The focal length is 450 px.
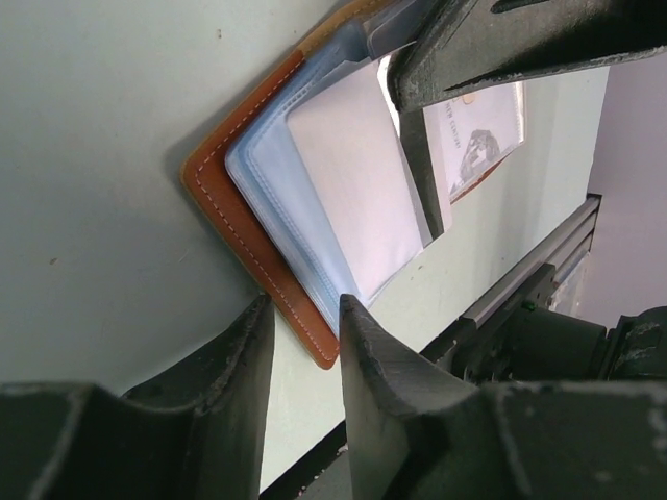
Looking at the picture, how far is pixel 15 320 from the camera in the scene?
9.2 cm

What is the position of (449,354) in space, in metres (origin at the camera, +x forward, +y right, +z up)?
(0.291, 0.074, -0.067)

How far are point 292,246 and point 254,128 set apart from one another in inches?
1.52

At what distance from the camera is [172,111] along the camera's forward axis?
11.0 centimetres

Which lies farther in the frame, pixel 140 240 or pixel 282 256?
pixel 282 256

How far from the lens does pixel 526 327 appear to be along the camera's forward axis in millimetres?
351

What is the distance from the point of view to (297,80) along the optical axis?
5.15 inches

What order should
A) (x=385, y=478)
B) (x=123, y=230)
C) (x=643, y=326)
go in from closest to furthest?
(x=385, y=478), (x=123, y=230), (x=643, y=326)

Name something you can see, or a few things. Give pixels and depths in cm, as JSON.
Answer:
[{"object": "pale blue sleeves", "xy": [266, 182], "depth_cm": 12.6}, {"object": "metal frame rail", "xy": [532, 271], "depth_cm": 40.8}]

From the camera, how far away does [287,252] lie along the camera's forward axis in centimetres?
14.1

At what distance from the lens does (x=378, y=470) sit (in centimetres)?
6.3

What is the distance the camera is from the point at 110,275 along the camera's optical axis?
0.106m

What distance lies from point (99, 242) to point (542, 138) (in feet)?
1.125

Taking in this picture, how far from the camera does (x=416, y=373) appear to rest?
0.084 metres

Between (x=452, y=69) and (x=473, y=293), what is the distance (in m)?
0.199

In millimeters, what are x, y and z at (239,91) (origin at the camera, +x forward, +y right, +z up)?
(125, -27, 45)

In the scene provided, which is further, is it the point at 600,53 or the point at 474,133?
the point at 474,133

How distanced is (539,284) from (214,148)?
0.358 meters
